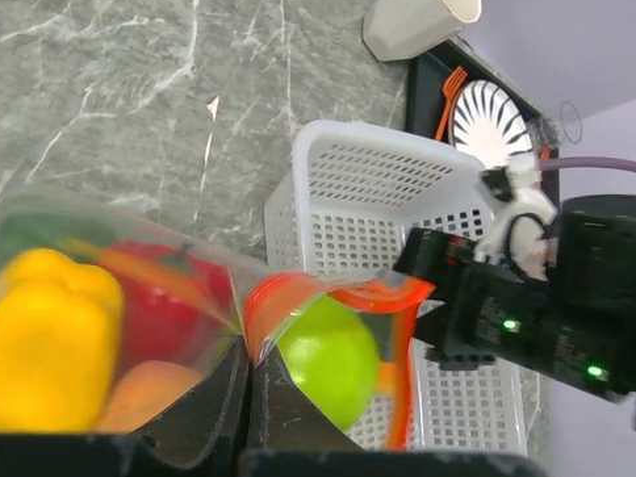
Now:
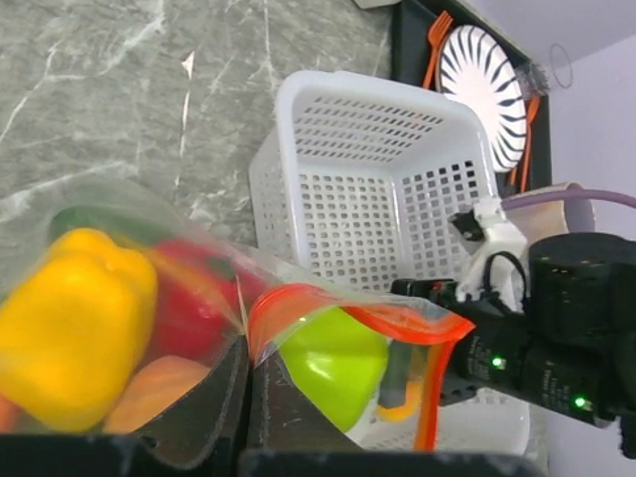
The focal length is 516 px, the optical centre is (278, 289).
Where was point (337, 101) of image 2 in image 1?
[351, 149]
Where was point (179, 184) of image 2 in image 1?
[197, 219]
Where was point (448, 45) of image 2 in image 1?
[462, 98]
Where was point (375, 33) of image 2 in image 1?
[391, 84]
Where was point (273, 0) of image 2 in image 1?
[297, 51]
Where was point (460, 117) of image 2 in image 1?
[469, 168]
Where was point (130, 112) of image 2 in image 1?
[156, 149]
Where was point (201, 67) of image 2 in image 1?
[225, 110]
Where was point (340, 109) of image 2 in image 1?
[354, 156]
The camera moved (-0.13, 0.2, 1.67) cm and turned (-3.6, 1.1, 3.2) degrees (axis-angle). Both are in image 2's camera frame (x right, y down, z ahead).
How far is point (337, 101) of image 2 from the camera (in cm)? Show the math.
In image 1: (351, 149)
Lens distortion: small
Corrected for the turn = (351, 149) rotated by (3.6, -1.1, -3.2) degrees = (333, 110)
Shift in y = 110 - 101 = 9 px, too small to triangulate
Depth by eye ~ 41.1 cm
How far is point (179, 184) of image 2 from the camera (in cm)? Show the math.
In image 1: (197, 219)
Lens distortion: small
Corrected for the turn = (197, 219) rotated by (3.6, -1.1, -3.2) degrees = (181, 190)
Shift in y = 190 - 184 = 6 px, too small to triangulate
Depth by eye ~ 42.2 cm
